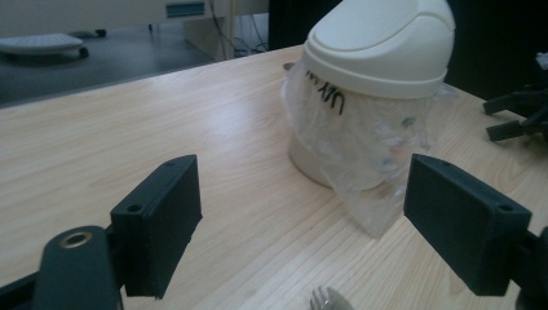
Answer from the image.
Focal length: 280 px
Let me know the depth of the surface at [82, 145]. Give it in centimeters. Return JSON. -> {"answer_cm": 31.5}
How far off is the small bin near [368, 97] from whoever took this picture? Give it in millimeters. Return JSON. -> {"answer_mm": 232}
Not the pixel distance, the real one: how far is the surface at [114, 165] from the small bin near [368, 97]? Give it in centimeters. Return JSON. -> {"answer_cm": 26.5}
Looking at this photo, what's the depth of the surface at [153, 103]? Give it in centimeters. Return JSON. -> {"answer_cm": 39.3}
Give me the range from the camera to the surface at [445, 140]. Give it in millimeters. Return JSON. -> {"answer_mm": 418}
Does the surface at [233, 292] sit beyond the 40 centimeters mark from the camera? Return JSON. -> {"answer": false}
